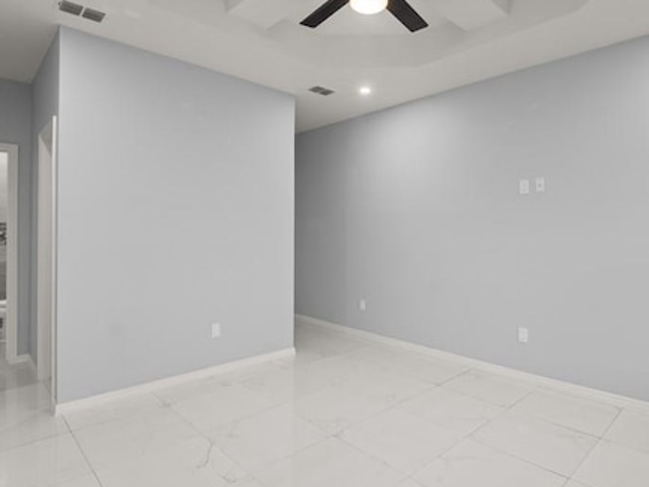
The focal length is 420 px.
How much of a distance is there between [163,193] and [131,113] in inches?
25.4

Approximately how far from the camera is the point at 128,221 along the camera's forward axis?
3.31 m

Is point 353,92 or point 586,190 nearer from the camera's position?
point 586,190

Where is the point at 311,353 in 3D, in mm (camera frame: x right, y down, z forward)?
(-120, 1136, 4451)

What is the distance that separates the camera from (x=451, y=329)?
4.14m

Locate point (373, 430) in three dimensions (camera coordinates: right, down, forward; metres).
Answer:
(0.32, 1.19, 2.74)

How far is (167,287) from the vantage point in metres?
3.53

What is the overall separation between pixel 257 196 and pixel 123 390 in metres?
1.93

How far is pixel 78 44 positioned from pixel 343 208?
316cm

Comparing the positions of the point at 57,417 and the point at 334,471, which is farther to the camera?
the point at 57,417

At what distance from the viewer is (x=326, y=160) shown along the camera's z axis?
5.52 meters

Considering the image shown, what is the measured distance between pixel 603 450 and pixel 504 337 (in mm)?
1338

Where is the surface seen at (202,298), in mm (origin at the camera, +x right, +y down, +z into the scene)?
(-1043, 463, 3726)

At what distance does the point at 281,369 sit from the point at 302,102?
2.76 m

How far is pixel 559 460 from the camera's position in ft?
7.68

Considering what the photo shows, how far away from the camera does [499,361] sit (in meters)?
3.76

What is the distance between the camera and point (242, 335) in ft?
13.2

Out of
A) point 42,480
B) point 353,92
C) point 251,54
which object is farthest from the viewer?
point 353,92

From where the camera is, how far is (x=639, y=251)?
114 inches

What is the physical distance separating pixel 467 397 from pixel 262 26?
3236 millimetres

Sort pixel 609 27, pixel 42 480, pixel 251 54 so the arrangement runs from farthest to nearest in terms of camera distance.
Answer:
pixel 251 54, pixel 609 27, pixel 42 480

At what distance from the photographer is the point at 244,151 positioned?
3.95m

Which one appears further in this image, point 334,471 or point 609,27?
point 609,27
